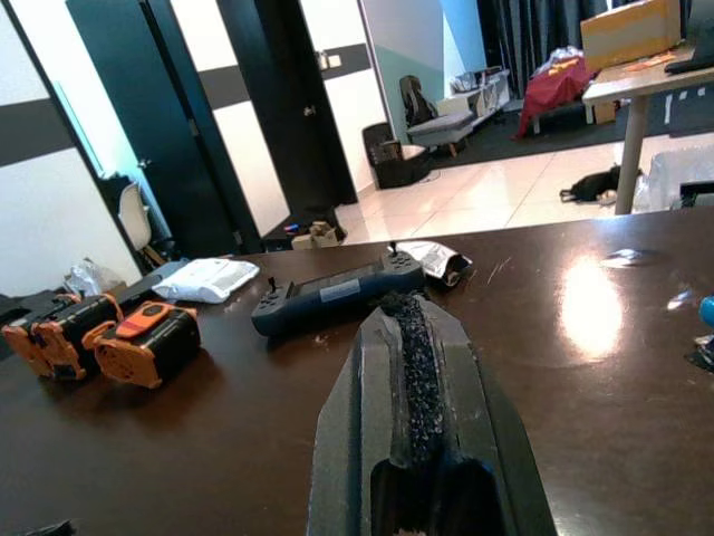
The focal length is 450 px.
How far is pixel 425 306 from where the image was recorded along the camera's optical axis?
0.329ft

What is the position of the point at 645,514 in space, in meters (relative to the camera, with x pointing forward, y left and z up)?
(0.206, -0.131, -0.115)

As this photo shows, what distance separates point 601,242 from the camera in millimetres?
444

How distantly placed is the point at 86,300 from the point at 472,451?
62.0cm

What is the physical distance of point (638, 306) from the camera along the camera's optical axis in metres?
0.34

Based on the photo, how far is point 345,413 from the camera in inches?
2.93

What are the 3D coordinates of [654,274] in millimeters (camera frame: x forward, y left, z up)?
(371, -244, -11)

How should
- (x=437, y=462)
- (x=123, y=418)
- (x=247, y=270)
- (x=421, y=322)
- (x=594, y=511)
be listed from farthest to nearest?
(x=247, y=270) > (x=123, y=418) > (x=594, y=511) > (x=421, y=322) > (x=437, y=462)

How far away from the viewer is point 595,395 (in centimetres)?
27.7

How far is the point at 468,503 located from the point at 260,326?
1.388 ft

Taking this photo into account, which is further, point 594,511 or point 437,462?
point 594,511

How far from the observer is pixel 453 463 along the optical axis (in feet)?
0.22

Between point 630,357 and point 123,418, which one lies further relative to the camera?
point 123,418

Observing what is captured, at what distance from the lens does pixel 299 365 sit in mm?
417

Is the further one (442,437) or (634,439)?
(634,439)

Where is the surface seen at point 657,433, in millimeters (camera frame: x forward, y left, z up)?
(241, -160, -92)

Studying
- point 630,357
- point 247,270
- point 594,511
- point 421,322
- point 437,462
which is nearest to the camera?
point 437,462

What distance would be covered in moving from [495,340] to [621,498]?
0.504 ft

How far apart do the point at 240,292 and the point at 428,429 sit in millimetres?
601

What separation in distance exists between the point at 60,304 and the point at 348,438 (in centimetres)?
65.1

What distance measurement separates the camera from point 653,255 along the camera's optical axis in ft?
1.30

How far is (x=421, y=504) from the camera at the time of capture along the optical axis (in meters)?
0.07
